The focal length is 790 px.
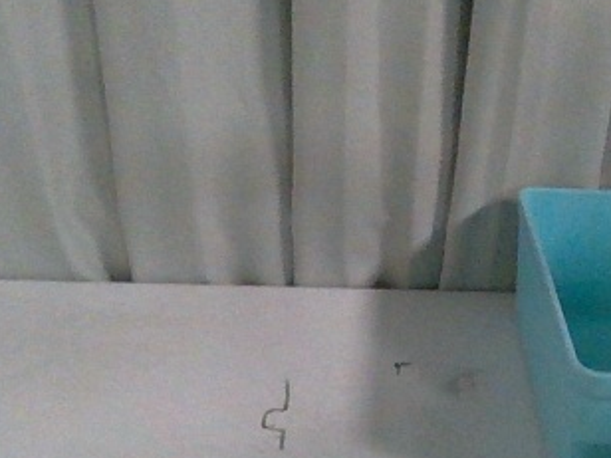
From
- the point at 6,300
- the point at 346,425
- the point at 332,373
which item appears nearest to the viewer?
the point at 346,425

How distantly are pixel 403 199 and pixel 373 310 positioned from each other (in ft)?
0.295

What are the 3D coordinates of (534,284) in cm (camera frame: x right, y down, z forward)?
(14.8, 3.6, 50.4)

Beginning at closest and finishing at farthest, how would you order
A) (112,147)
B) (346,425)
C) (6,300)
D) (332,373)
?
(346,425)
(332,373)
(112,147)
(6,300)

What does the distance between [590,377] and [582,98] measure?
0.251 m

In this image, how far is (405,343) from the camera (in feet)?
1.892

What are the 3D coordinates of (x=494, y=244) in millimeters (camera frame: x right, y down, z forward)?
(150, 13, 620)

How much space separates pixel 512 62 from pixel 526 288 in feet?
0.499

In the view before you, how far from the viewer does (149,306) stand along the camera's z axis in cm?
63.4

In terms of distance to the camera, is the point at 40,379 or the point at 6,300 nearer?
the point at 40,379

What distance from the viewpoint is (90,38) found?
572mm

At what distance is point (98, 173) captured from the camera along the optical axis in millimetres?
623

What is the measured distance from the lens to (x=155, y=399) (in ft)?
1.732

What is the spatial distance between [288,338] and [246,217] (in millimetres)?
103

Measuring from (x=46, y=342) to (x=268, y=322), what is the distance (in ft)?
0.537

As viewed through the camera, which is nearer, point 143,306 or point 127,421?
point 127,421

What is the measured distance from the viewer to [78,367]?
0.562 metres

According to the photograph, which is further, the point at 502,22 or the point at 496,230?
the point at 496,230

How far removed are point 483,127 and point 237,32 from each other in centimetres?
18.1

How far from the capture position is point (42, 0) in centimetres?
55.3

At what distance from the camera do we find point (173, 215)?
2.055 ft

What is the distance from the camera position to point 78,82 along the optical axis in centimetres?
58.6

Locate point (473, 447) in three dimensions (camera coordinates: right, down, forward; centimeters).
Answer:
(10.4, 13.5, 47.5)
